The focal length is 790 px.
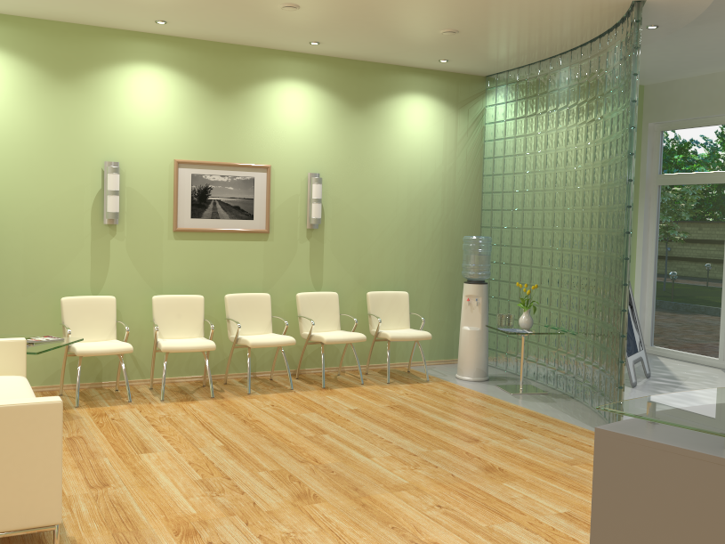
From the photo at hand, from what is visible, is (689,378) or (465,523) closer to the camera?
(465,523)

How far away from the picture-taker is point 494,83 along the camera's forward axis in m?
9.07

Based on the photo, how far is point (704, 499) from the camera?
2019 mm

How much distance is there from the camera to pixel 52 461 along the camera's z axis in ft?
12.2

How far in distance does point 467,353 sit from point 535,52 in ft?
10.2

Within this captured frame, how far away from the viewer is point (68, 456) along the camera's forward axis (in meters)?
5.27

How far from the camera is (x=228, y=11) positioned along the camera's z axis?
653cm

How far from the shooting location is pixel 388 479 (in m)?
5.04

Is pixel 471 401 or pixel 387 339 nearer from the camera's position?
pixel 471 401

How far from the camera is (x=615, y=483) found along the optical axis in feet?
7.21

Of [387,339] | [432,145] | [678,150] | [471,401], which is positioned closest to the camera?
[471,401]

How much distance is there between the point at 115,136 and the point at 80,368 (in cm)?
217

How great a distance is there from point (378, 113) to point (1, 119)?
3.80m

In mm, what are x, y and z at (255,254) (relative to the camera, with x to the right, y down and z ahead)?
(-1091, -182, 8026)

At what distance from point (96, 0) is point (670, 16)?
15.2 ft

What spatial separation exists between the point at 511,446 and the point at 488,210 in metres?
3.85

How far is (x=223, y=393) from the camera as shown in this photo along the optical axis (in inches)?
287

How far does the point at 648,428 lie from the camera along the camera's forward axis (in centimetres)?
224

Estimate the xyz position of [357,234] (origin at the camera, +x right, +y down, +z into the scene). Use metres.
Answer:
(-0.06, -0.41, 8.55)

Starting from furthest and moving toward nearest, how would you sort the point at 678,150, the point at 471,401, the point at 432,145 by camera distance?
1. the point at 678,150
2. the point at 432,145
3. the point at 471,401

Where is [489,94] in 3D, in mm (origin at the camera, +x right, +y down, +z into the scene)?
(1469, -2047, 9143)

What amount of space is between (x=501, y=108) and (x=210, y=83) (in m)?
3.32

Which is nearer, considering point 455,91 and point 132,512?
point 132,512
